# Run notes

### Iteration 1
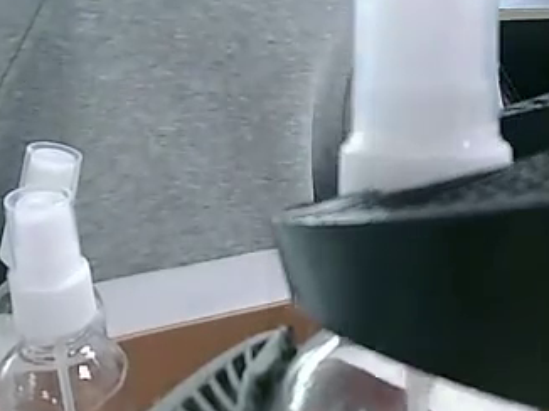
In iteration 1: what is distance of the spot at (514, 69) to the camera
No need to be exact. 2.27 m

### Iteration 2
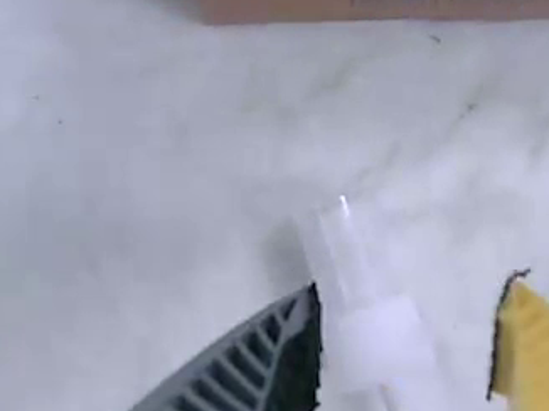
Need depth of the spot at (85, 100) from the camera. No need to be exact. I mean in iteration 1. 0.44 m
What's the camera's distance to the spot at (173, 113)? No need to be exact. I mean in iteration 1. 0.47 m
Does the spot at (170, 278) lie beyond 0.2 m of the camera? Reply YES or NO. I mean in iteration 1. YES
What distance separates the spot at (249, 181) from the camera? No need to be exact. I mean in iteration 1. 0.51 m
